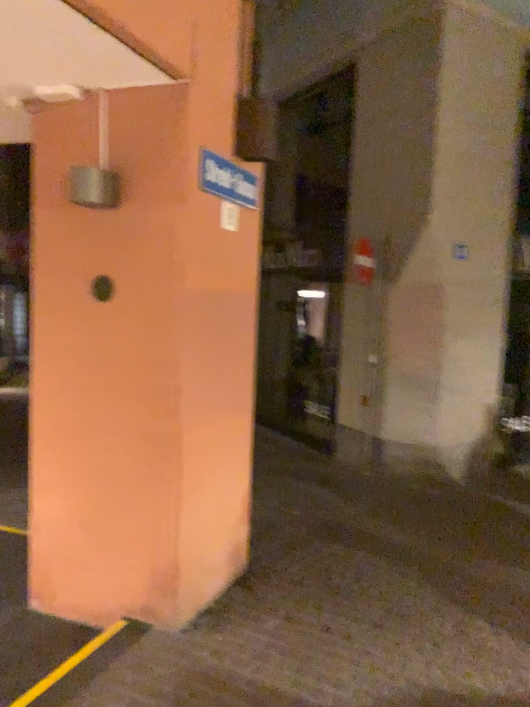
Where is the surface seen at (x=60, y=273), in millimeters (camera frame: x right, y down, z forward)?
(-1107, -394, 3223)

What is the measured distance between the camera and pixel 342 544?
4.48 m

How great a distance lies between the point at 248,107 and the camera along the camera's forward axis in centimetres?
322

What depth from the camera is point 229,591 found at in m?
3.57

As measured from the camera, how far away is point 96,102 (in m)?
3.03

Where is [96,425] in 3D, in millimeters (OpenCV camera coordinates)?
(-898, 427, 3176)

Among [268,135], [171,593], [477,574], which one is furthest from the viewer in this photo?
[477,574]

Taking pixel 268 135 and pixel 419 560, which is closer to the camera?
pixel 268 135

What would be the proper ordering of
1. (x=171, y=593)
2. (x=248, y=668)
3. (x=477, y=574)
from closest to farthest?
(x=248, y=668) → (x=171, y=593) → (x=477, y=574)

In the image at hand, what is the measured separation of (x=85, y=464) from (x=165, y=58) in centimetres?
207

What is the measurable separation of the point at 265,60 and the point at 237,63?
1.39 ft

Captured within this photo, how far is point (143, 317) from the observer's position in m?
3.03

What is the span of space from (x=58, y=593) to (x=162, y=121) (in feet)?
8.60

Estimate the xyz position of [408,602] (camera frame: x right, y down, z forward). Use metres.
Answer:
(0.89, 1.58, 3.64)

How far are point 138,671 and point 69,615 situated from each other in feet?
2.64

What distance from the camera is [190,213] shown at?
2916 millimetres

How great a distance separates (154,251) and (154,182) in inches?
13.4

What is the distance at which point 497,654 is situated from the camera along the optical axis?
3164 millimetres

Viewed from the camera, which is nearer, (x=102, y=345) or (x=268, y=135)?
(x=102, y=345)

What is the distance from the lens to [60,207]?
3.22 metres

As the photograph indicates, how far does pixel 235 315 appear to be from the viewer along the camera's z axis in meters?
3.36

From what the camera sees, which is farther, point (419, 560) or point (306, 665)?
point (419, 560)

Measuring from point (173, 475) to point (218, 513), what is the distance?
519 mm
